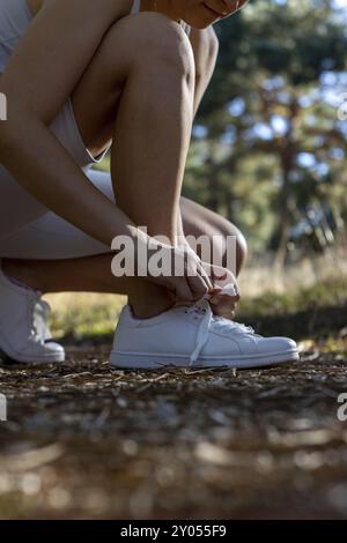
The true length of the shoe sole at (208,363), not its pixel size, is 0.27 m.
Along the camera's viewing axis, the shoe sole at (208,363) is 1.81 m out.
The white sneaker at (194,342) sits 1.81 m from the camera.
